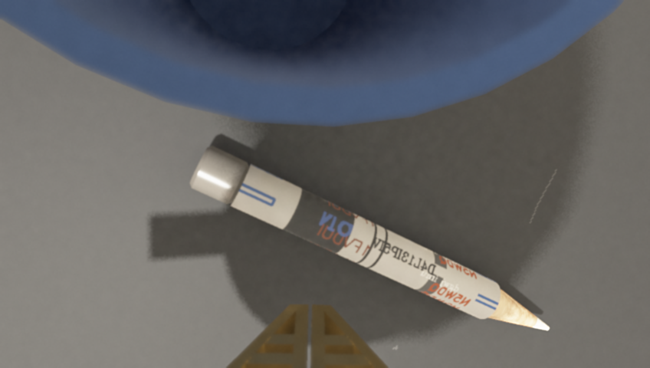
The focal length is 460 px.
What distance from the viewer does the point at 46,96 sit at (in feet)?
0.402

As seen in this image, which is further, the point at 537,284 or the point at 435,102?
the point at 537,284

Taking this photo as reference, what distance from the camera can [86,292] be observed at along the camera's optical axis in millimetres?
134

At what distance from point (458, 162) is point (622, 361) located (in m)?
0.102

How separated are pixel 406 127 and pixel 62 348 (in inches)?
4.80

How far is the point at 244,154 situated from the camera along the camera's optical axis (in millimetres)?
134

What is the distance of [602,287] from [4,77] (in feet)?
0.648

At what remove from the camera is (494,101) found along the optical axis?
0.143 m

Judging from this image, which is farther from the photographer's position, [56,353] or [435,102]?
[56,353]

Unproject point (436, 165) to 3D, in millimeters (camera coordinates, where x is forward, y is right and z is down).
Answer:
(144, 35, -6)

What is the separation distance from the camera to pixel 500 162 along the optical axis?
14.7cm

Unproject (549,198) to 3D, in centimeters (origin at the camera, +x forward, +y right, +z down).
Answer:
(15.2, 7.4, 0.5)

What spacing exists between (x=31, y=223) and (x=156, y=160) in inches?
1.51

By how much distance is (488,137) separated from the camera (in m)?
0.145

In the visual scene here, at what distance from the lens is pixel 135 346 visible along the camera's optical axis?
0.457 ft

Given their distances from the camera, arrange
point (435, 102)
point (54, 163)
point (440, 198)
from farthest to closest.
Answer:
point (440, 198) → point (54, 163) → point (435, 102)

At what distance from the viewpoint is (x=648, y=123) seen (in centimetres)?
15.3
